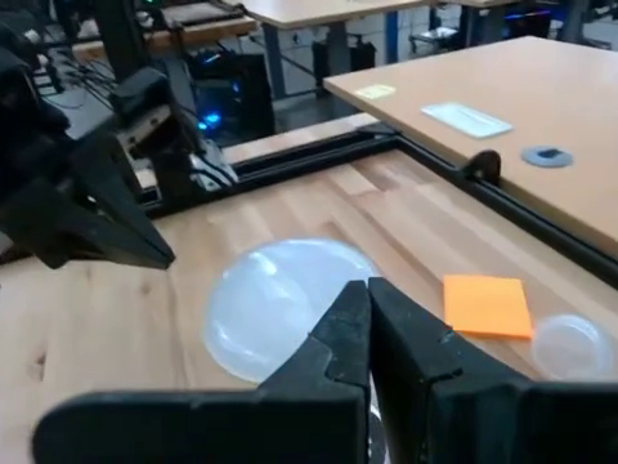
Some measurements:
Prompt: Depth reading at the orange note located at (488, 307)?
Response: ~39.3 cm

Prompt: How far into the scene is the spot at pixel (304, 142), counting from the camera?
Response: ~76.0 cm

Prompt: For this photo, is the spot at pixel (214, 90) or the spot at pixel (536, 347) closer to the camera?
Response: The spot at pixel (536, 347)

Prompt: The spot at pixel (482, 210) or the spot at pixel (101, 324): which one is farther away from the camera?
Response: The spot at pixel (482, 210)

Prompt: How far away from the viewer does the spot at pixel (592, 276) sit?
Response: ~42.1 cm

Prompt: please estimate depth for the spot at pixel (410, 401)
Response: ~6.8 cm

